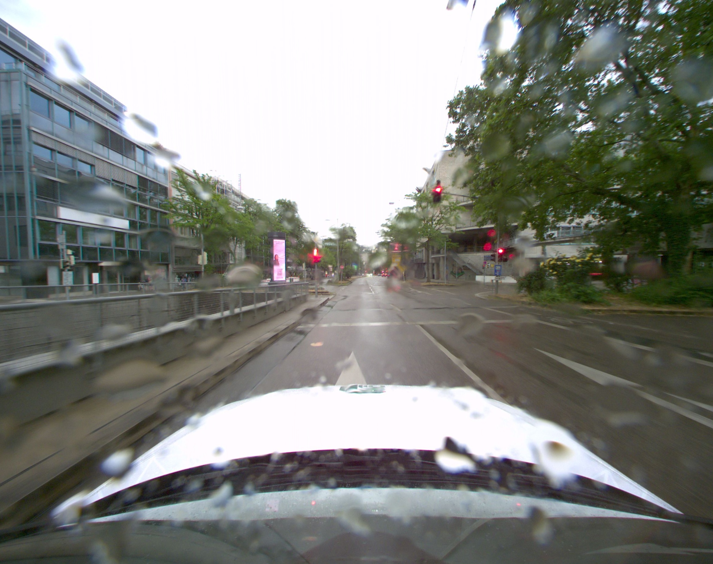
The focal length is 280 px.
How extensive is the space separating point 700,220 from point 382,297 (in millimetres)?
18358

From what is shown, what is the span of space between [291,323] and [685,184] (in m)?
18.1

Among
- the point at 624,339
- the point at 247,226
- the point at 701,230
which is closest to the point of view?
the point at 624,339

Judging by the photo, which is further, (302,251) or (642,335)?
(302,251)

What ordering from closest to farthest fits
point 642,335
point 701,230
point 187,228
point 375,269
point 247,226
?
point 642,335 → point 701,230 → point 187,228 → point 247,226 → point 375,269

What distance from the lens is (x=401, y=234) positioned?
131 ft

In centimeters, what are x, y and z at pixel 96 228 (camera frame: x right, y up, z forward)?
(-2300, 469, 2480)

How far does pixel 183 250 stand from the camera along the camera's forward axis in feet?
122

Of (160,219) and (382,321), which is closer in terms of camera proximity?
(382,321)

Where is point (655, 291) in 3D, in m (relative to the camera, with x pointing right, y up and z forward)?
(12.07, -0.38, 11.14)

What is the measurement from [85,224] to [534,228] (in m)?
35.5

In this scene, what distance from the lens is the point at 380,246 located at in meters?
54.3

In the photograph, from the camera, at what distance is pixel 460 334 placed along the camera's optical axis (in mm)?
7012

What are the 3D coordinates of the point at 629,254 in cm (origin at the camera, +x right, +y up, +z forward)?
(2262, 224, 2282)

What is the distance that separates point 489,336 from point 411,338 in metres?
1.90

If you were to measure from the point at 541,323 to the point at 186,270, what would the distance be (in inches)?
1640

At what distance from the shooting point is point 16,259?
65.8 feet

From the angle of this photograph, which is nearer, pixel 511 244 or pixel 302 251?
pixel 511 244

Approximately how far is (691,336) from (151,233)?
40.3 m

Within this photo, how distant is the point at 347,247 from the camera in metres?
56.1

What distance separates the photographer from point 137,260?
96.6 feet

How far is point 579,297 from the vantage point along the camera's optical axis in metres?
11.7

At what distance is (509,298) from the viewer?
15.4 m
